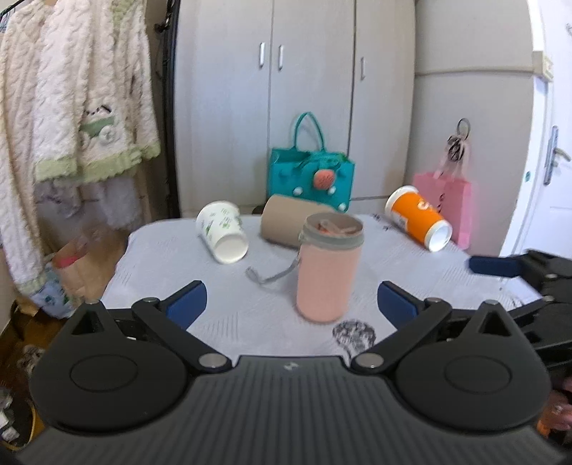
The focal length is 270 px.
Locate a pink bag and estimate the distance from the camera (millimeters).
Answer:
(447, 199), 917 millimeters

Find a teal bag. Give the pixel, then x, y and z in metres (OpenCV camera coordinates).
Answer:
(310, 175), at (0.073, -0.152, 0.888)

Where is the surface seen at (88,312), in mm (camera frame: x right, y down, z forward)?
(-72, 33, 72)

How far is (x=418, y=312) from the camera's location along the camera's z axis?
0.309 ft

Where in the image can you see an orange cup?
[418, 217]

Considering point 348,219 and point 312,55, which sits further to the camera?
point 312,55

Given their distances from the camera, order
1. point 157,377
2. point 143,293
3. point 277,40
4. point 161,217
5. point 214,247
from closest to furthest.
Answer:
point 157,377, point 143,293, point 214,247, point 277,40, point 161,217

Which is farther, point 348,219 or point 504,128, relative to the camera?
point 504,128

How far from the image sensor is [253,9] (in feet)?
2.506

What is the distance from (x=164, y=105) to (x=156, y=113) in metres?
0.056

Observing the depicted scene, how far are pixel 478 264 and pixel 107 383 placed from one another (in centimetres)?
26.0

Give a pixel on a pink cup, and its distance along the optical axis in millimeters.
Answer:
(326, 269), 253 millimeters

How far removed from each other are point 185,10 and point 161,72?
388 mm

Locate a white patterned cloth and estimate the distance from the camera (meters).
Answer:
[215,297], 0.314 meters

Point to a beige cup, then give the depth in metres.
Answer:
(287,223), 0.412 metres

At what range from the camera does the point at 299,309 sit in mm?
295

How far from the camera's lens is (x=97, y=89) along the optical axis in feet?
1.575

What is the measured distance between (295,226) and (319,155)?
0.558 m

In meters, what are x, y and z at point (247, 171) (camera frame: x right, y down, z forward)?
(-0.163, -0.193, 1.031)

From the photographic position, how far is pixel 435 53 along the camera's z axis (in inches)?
36.16

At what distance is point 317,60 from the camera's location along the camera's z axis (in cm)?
92.2

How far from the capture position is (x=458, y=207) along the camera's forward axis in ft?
2.767

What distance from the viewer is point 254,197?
108.3cm
